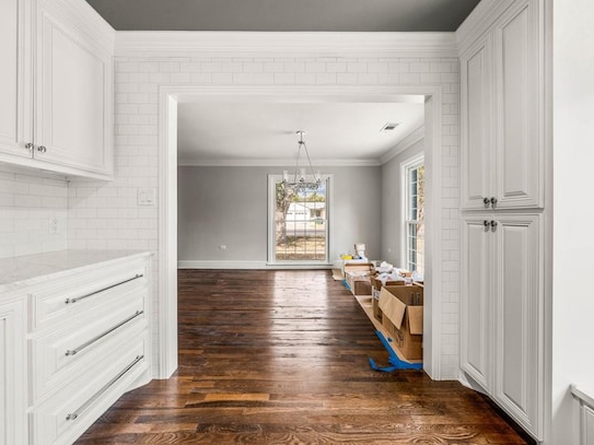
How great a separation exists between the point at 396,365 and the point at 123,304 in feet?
6.37

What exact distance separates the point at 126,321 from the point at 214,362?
88cm

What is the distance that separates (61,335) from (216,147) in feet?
17.4

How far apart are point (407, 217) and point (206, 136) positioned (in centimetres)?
385

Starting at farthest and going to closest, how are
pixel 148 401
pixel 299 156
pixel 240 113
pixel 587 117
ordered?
pixel 299 156 → pixel 240 113 → pixel 148 401 → pixel 587 117

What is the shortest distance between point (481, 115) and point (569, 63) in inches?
22.3

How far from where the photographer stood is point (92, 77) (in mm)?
2166

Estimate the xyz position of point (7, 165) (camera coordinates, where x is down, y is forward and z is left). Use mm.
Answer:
(-301, 1820, 1529)

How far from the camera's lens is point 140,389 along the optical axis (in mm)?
2236

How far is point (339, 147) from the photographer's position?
6402 millimetres

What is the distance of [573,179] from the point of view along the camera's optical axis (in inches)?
58.9

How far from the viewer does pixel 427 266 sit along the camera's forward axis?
2460 millimetres

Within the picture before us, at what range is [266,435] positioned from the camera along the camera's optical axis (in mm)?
1787

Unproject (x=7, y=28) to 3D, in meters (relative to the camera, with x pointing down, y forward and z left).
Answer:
(-0.88, 1.56, 1.32)

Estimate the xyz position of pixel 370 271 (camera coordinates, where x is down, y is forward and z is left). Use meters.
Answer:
(0.81, 5.66, -1.22)

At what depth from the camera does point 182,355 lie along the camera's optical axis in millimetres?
2772

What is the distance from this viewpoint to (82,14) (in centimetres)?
205

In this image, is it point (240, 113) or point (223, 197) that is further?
point (223, 197)

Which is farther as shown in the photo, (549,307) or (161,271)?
(161,271)

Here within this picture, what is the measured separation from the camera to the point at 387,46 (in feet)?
7.84

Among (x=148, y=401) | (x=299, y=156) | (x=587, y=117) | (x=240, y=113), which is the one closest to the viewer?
(x=587, y=117)

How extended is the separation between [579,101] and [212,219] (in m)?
7.25
